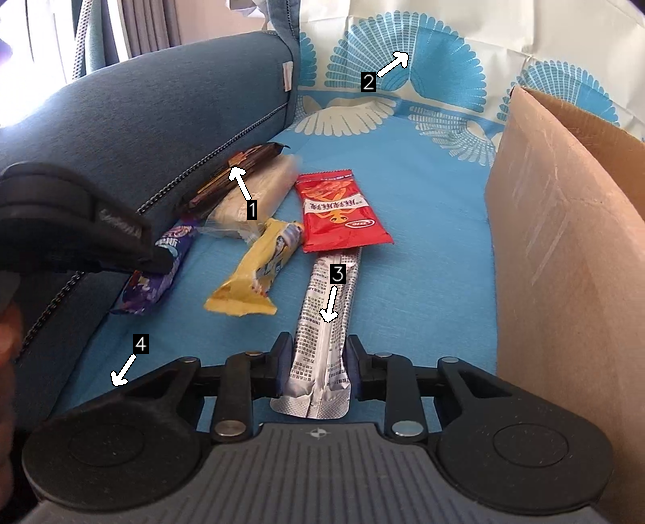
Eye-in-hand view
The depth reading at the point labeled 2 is 0.377 meters.
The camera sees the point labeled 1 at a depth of 0.261 meters.
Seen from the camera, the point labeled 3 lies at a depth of 0.155 meters.
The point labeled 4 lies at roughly 0.157 meters from the camera.
